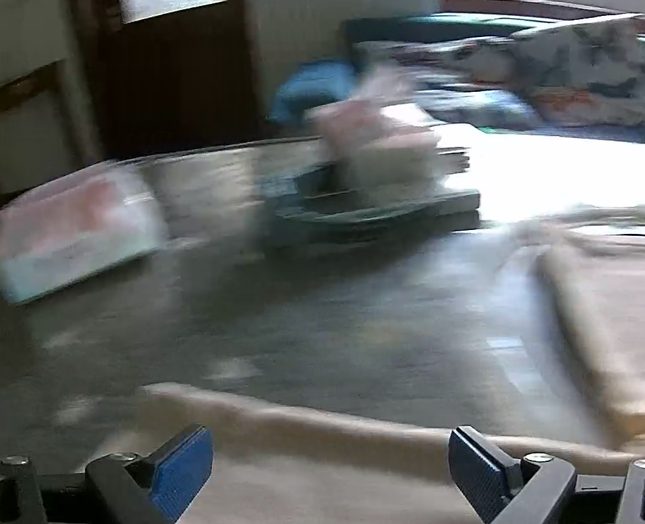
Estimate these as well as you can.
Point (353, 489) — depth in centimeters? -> 17.9 centimetres
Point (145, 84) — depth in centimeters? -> 220.5 centimetres
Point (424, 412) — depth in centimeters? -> 21.0 centimetres
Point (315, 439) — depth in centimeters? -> 20.3 centimetres
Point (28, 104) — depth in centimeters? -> 200.5 centimetres
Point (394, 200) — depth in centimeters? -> 35.8 centimetres
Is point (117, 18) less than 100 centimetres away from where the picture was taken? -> no
